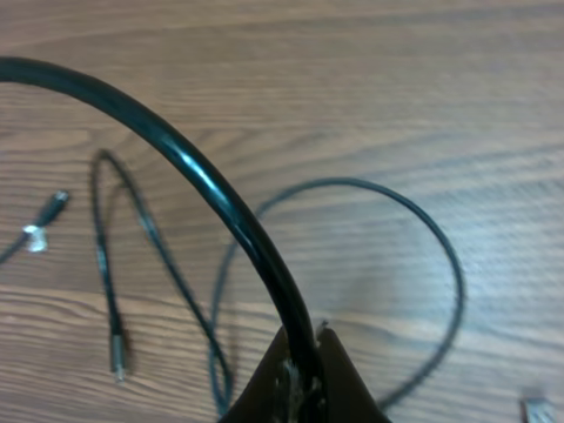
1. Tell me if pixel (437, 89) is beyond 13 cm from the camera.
Yes
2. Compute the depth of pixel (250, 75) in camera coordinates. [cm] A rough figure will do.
29
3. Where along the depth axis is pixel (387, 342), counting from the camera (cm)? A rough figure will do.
22
